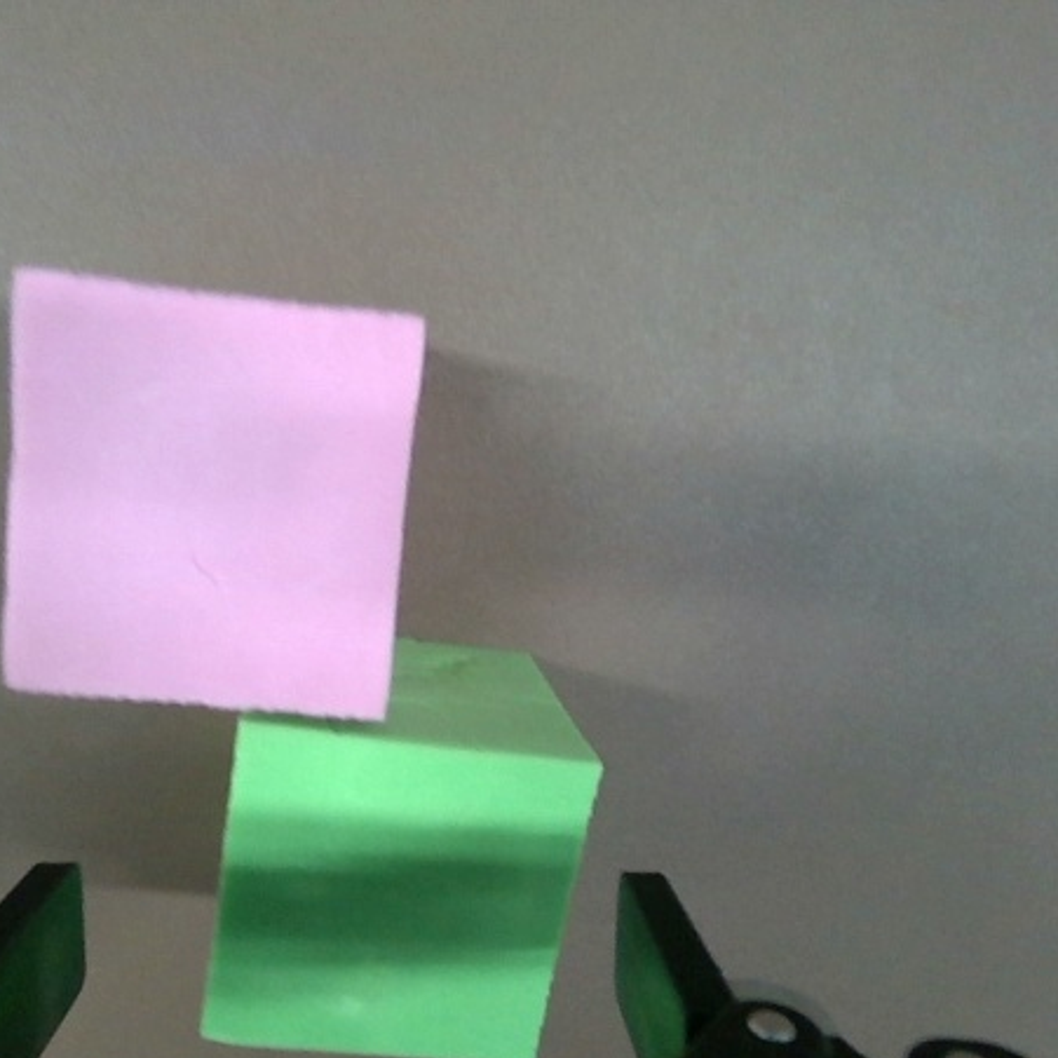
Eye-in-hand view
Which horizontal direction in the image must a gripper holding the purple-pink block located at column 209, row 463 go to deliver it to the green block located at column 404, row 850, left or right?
right
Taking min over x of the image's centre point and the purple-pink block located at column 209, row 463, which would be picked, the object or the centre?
the object
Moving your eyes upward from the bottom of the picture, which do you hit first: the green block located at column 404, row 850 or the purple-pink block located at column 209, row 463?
the green block
